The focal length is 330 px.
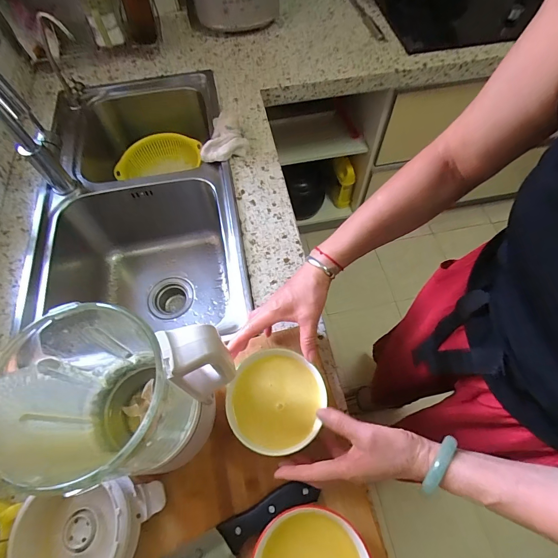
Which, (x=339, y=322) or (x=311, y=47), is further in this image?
(x=339, y=322)

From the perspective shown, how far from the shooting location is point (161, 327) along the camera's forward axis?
757mm

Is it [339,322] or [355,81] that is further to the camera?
[339,322]

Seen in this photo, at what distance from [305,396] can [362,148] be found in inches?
39.58

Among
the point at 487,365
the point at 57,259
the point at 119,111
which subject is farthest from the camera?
the point at 119,111

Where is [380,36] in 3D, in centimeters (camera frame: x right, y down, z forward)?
(28.2, -67.3, 91.2)

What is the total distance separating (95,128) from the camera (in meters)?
0.85

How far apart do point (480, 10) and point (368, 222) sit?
3.317 ft

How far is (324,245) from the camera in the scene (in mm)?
434

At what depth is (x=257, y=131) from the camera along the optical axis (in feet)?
2.48

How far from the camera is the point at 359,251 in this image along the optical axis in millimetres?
428

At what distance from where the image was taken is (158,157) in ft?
3.05

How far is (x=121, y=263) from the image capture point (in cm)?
82.7

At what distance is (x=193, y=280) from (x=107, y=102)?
1.637 feet

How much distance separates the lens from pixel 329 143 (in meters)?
1.13

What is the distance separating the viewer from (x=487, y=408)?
421 millimetres

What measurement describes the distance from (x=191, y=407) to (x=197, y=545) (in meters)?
0.17

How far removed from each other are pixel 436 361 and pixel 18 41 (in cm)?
117.8

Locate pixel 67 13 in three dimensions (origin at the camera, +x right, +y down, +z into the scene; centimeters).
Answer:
(-51.1, -64.1, 79.1)

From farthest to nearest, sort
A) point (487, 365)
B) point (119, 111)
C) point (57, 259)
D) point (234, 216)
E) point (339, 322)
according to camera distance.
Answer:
point (339, 322), point (119, 111), point (57, 259), point (234, 216), point (487, 365)

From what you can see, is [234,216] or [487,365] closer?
[487,365]

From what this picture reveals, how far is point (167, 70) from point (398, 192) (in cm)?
79.2

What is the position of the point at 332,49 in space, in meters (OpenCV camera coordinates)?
(0.150, -0.644, 0.921)
